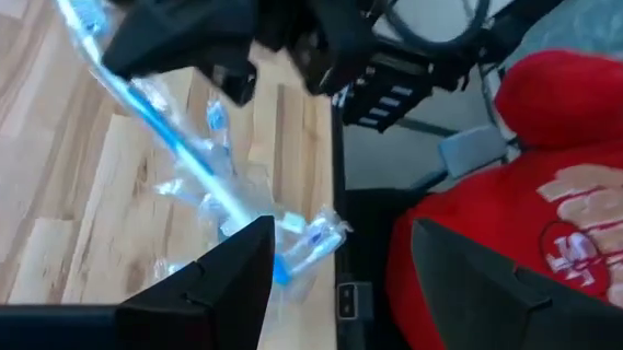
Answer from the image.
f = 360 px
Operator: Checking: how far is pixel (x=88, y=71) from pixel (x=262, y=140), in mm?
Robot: roughly 244 mm
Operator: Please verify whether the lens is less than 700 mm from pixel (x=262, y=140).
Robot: yes
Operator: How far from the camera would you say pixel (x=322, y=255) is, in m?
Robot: roughly 0.324 m
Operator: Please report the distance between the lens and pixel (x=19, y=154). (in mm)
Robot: roughly 392 mm
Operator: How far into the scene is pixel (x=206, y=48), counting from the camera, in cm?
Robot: roughly 19.4 cm
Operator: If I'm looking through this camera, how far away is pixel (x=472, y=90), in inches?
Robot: roughly 89.1 in
